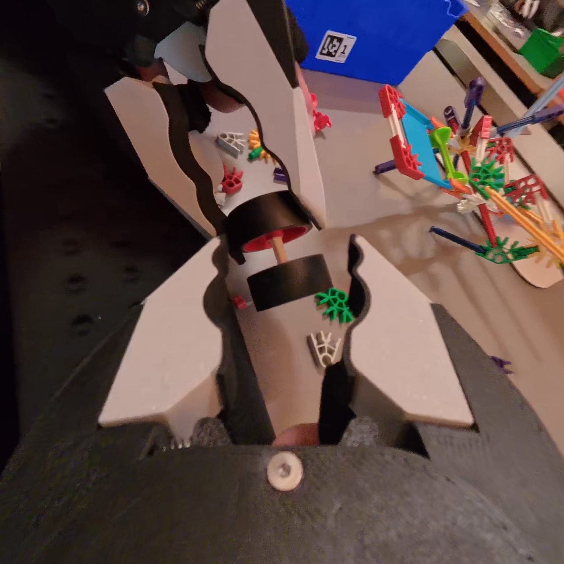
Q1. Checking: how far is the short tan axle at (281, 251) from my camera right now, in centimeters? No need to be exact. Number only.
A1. 15

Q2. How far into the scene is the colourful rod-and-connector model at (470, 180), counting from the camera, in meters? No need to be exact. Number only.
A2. 0.22

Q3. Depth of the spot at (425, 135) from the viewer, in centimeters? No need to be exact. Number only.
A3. 22

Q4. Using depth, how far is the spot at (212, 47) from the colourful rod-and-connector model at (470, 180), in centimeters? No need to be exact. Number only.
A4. 21

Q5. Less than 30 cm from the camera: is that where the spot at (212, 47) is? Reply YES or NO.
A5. YES.

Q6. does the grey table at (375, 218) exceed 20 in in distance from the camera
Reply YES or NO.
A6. NO.

